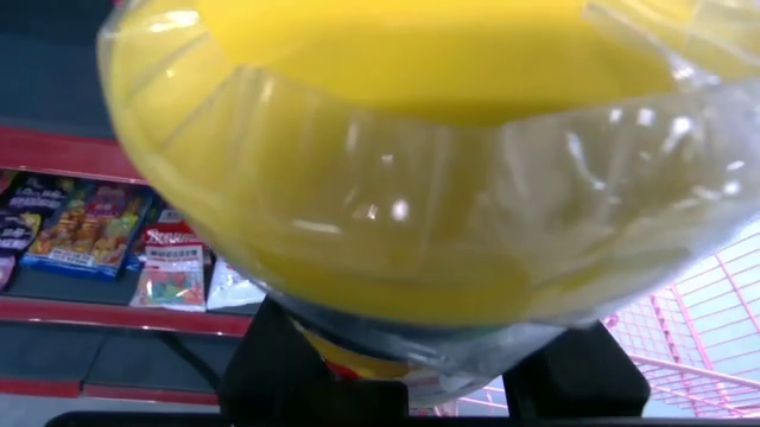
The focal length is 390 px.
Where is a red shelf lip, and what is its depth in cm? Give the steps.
Position in the image: (38, 152)
Endpoints: (70, 175), (74, 137)
Size in the image = sqrt((74 - 70)^2 + (175 - 137)^2) = 38 px
Real size: about 3.8 cm
Distance from the camera = focal length * real size / size in the image = 390 * 3.8 / 38 = 39.0 cm
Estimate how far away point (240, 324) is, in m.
0.702
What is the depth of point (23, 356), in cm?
97.1
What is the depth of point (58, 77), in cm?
41.6
